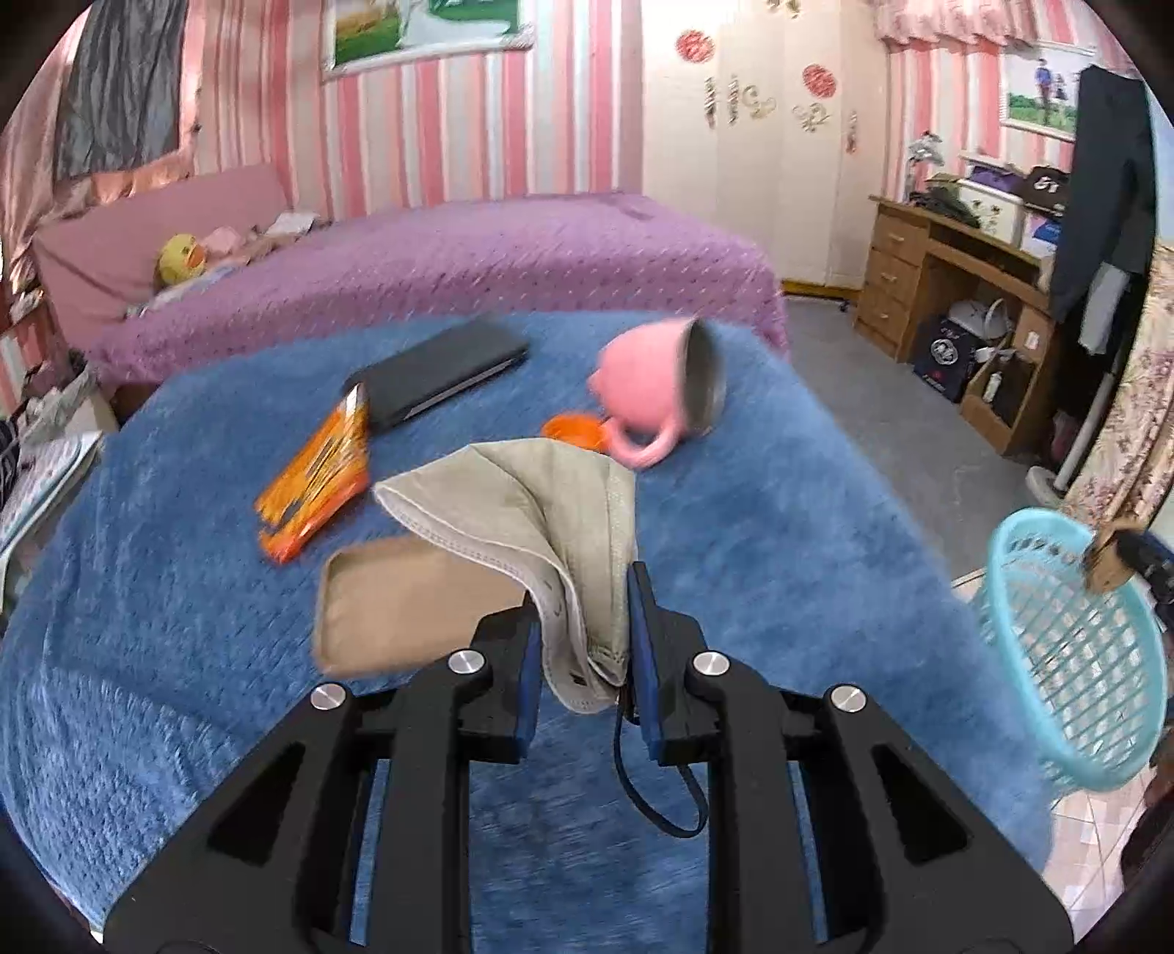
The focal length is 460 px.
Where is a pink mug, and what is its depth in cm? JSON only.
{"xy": [658, 382], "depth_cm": 27.0}
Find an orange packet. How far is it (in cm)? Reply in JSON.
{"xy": [328, 472], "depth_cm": 24.5}
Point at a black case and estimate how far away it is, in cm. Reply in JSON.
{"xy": [409, 382], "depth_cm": 33.6}
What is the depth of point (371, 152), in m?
2.080
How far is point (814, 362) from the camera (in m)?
1.622
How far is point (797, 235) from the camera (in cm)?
217.2
